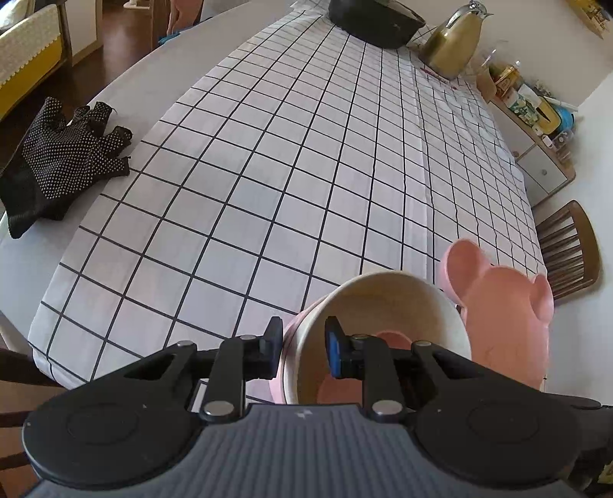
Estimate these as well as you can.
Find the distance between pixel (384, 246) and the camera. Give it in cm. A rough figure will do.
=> 30 centimetres.
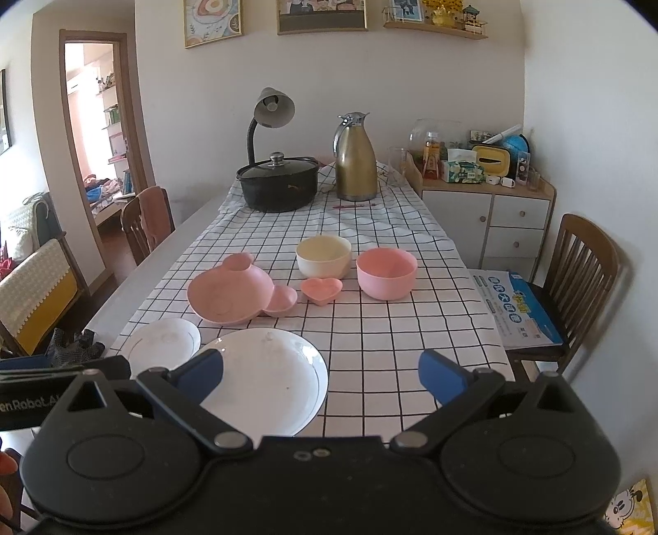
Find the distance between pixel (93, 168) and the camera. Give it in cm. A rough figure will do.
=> 295 centimetres.
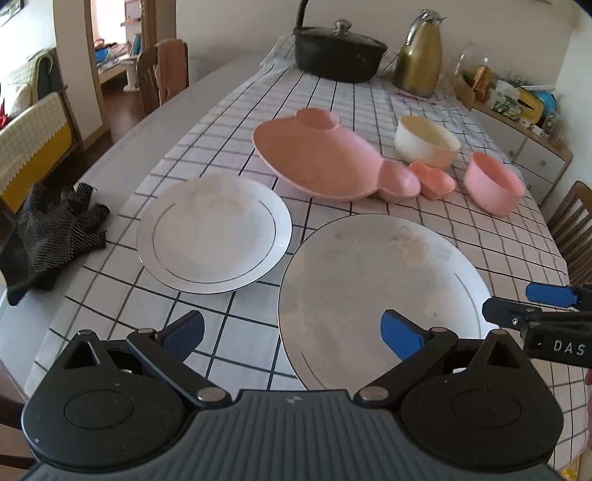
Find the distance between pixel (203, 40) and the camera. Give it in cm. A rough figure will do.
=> 99 centimetres.
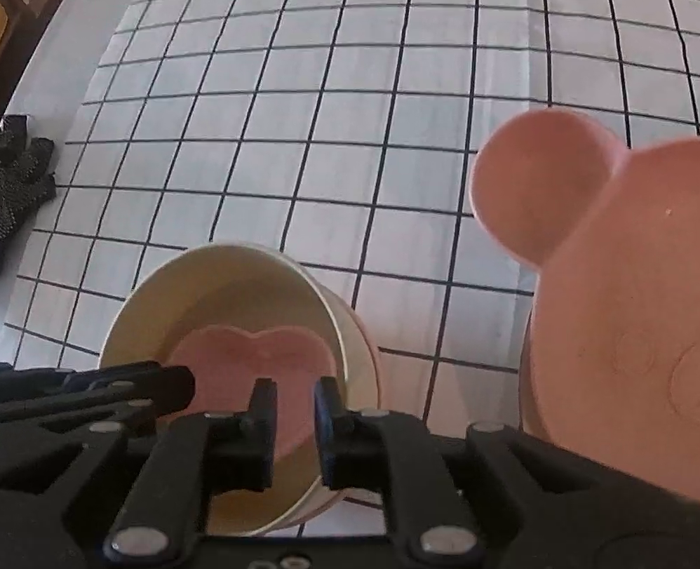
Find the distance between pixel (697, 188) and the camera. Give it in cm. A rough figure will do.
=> 19 centimetres.
